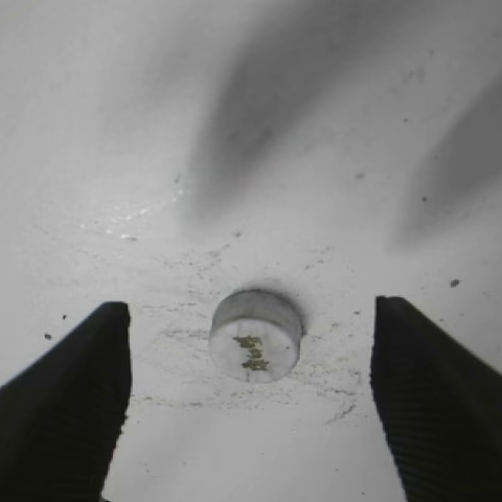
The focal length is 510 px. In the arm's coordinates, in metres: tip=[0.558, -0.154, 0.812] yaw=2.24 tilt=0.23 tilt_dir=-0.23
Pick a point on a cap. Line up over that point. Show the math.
Cap: at (255, 333)
Going straight down, the gripper lands at: (273, 251)
Error right in the image ≈ -0.004 m
Error up in the image ≈ -0.023 m
Image right, in the arm's axes = (cos(yaw), sin(yaw)) = (cos(2.24), sin(2.24)) = (-0.620, 0.784)
Image up, in the arm's axes = (-sin(yaw), cos(yaw)) = (-0.784, -0.620)
Move = error right * image right + error up * image up = -0.004 * (-0.620, 0.784) + (-0.023) * (-0.784, -0.620) = (0.021, 0.011) m
Target = tip + move = (0.558, -0.154) + (0.021, 0.011) = (0.579, -0.143) m
Distance to move = sqrt(0.021^2 + 0.011^2) = 0.024 m
Already lined up (within 0.02 m)? 0.024 >= 0.02, so no
